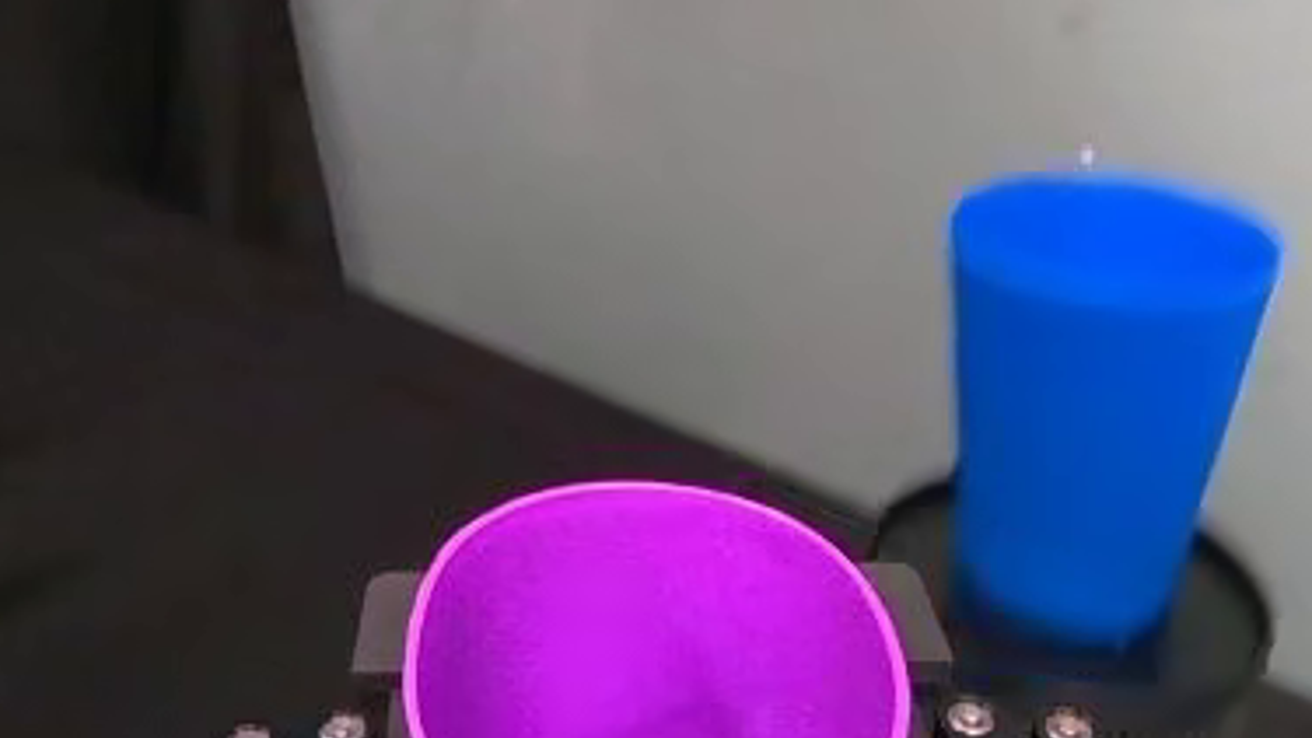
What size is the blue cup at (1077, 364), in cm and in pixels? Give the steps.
Physical size: about 9.8 cm
Endpoints: (999, 613), (1136, 179)
Size in pixels = sqrt((1136 - 999)^2 + (613 - 179)^2) = 455 px
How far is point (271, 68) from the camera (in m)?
1.058
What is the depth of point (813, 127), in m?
0.819
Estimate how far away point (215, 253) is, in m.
0.713
